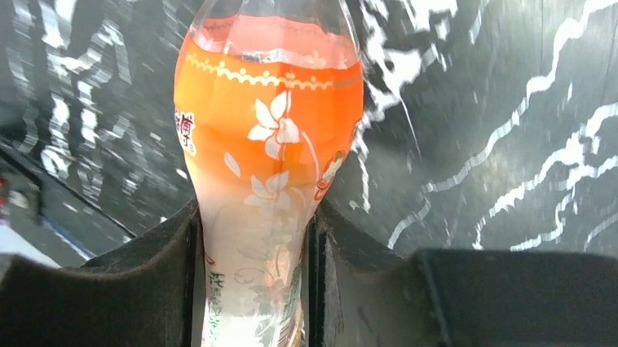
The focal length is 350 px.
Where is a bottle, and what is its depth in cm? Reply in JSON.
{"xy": [267, 94], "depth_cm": 8.3}
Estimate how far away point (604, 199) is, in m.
0.166
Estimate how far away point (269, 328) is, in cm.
12.3
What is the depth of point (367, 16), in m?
0.179
